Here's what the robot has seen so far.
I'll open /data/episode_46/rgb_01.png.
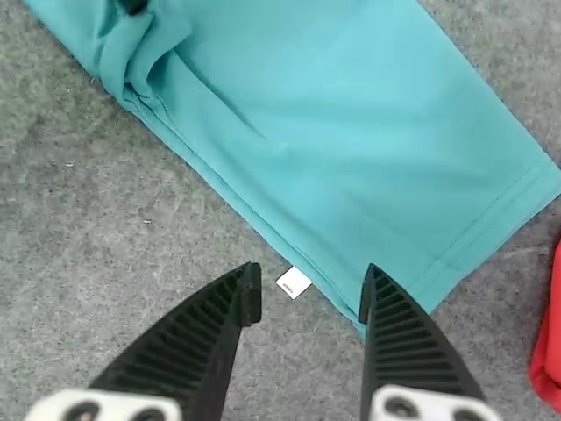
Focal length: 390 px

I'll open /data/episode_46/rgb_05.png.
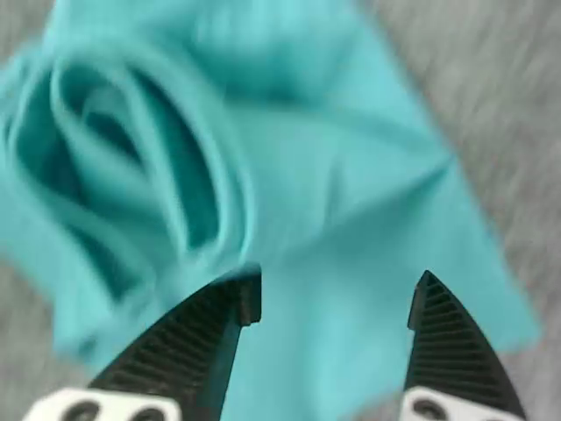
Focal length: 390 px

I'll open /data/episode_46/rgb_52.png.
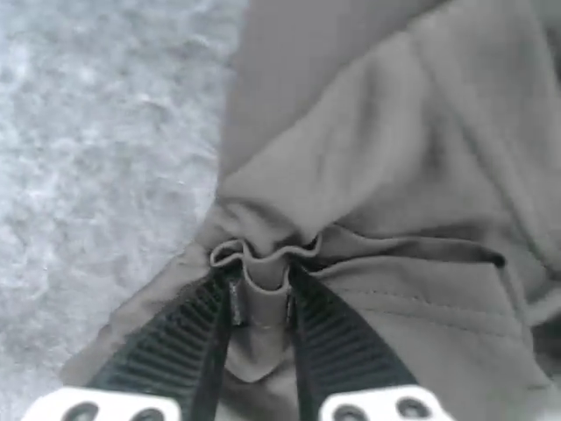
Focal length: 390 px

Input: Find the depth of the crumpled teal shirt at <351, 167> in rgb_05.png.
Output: About 12.6 cm from the camera.
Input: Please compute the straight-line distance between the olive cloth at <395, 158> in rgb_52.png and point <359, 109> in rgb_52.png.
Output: About 1.6 cm, straight-line.
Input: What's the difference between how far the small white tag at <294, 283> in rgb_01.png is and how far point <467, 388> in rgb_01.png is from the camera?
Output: Depth difference is 13.8 cm.
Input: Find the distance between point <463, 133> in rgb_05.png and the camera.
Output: Its depth is about 13.3 cm.
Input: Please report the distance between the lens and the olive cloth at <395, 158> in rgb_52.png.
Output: The depth is 10.4 cm.
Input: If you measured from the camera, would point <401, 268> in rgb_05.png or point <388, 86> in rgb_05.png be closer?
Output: That's point <388, 86> in rgb_05.png.
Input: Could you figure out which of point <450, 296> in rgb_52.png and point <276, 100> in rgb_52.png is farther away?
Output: Point <450, 296> in rgb_52.png.
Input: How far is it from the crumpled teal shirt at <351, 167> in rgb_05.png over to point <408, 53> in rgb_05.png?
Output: About 3.9 cm.
